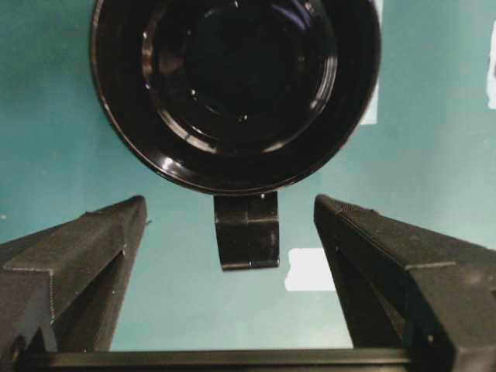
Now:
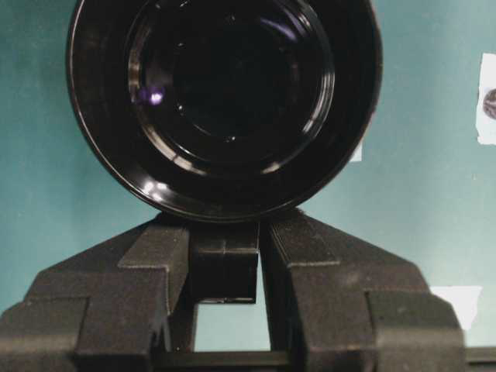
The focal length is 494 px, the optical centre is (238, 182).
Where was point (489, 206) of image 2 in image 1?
out of view
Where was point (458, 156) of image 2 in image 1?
[469, 120]
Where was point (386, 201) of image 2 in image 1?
[398, 164]
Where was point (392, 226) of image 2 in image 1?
[404, 189]
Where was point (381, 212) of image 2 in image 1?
[393, 175]
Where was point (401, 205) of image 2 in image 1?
[413, 168]
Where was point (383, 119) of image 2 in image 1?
[396, 83]
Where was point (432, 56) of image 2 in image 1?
[445, 21]
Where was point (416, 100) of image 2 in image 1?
[429, 64]
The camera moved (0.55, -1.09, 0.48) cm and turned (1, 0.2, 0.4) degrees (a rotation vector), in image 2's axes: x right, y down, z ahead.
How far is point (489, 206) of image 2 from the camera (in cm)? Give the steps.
Same point in image 1: out of view, so can't triangulate
Depth by eye ≈ 18.3 cm
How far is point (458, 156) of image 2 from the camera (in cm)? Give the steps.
Same point in image 1: (469, 120)
Lens distortion: small
Corrected for the turn = (469, 120) rotated by (-1, -0.2, -0.4) degrees = (466, 127)
Shift in y = 127 - 156 = -29 px
Pixels from centre = 127 - 182 = -55 px
Depth = (focal length × move down - pixels from centre × move ahead) / shift = (494 × (-1.09) - (-55) × 0.48) / (-29) = (-538.46 - (-26.4)) / (-29) = -512.06 / (-29) = 17.7 cm
